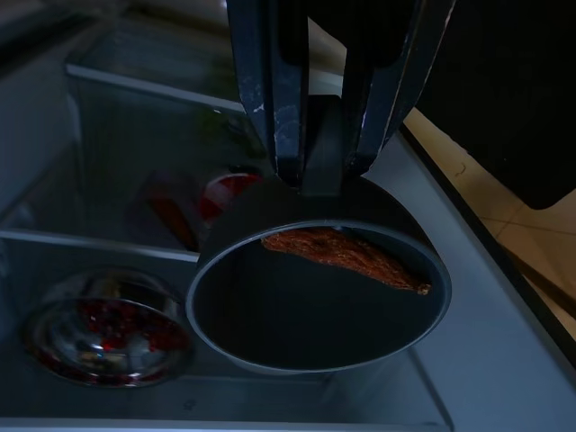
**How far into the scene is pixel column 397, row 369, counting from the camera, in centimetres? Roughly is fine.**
47 cm

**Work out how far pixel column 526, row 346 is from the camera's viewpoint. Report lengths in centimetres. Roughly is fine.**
31 cm

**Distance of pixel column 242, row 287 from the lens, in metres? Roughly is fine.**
0.18 m

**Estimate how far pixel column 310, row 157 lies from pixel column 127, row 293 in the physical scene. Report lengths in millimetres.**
360 mm

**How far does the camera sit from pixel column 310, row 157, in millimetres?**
89 mm

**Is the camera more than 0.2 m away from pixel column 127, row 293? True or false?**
true

